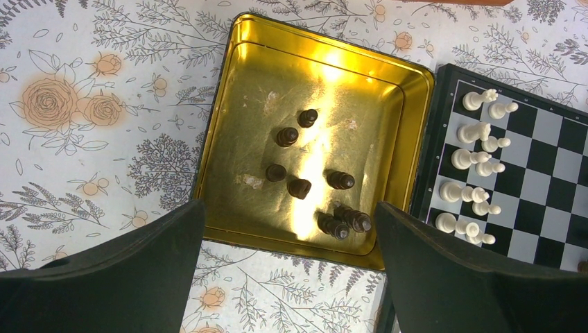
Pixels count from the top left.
1. Would a 50 millimetres advance of the TCP along its approach vector fall short of the small dark brown pawn at (x=309, y=116)? Return a boolean.
True
2. How far is the checkered board at (x=537, y=191) in front of your fingers, counting only the direction they point, in millimetres?
95 millimetres.
3. how far is the small dark brown pawn at (x=309, y=116) off the gripper centerline, left or right, in millimetres?
Right by 14 millimetres.
4. is the checkered board at (x=537, y=191) more right than the gripper fingers
Return a boolean.
True
5. Find the depth of the gold tin at (x=295, y=71). Answer in millimetres.
271 millimetres.
6. gripper axis vs the gold tin at (x=295, y=71): inside 10 millimetres? Return a boolean.
False
